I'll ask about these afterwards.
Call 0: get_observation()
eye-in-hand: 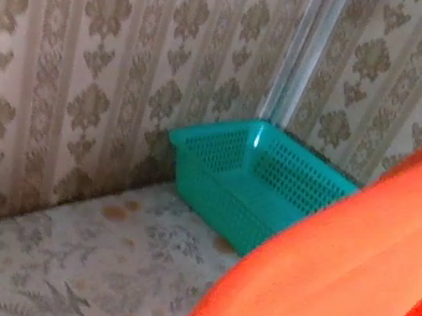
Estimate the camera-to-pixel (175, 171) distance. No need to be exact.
Maybe 89 cm.
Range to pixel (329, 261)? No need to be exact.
Depth: 10 cm.
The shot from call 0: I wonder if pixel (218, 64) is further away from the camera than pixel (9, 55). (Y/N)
Y
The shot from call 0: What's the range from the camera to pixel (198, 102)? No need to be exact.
Approximately 82 cm.
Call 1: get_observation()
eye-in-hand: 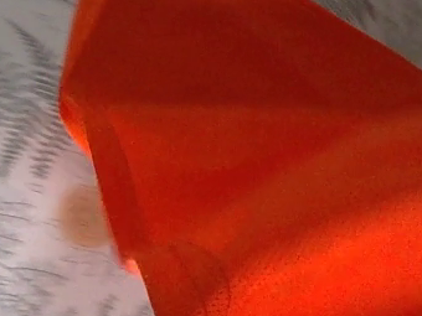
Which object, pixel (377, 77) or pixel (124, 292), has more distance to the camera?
Pixel (377, 77), by depth.
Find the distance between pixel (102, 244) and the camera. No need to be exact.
Looks like 30 cm.
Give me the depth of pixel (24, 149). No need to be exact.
I'd estimate 28 cm.
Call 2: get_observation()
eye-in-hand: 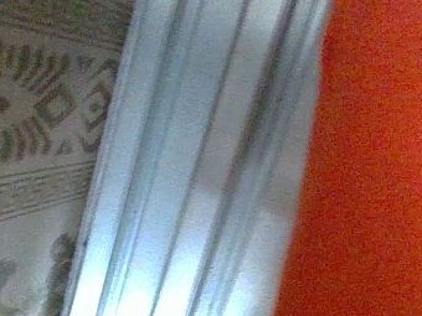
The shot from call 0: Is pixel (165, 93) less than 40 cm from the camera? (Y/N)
N
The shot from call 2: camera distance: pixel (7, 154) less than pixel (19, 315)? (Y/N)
Y
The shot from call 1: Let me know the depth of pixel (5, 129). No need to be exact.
The camera is 28 cm from pixel (5, 129).
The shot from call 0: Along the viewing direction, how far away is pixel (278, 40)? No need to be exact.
Around 88 cm.
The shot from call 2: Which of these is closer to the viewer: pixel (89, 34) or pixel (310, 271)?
The nearer one is pixel (310, 271).
